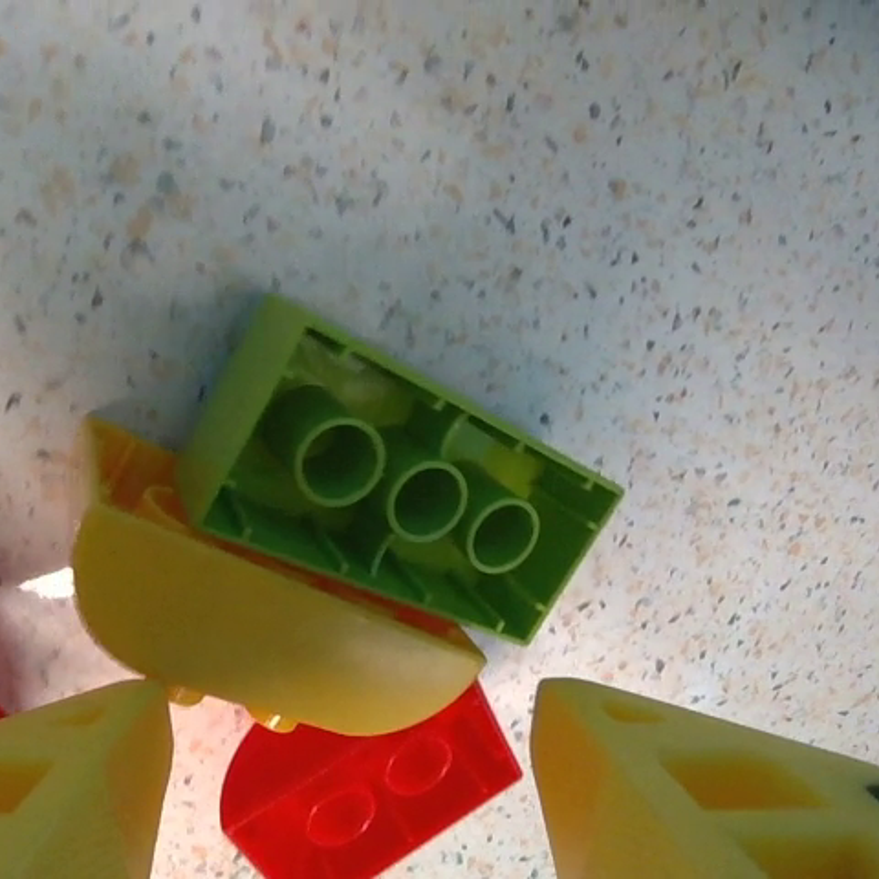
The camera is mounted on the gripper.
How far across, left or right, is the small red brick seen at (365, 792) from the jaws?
right by 0.3 centimeters
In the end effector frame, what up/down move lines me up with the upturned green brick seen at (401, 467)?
up by 2.4 centimeters
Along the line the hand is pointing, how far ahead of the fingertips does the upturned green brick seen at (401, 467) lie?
2.4 centimeters
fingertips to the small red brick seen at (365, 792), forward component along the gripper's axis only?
1.6 centimeters
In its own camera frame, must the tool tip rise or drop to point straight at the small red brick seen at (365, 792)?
down
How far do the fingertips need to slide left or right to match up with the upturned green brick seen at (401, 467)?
right by 0.7 centimeters
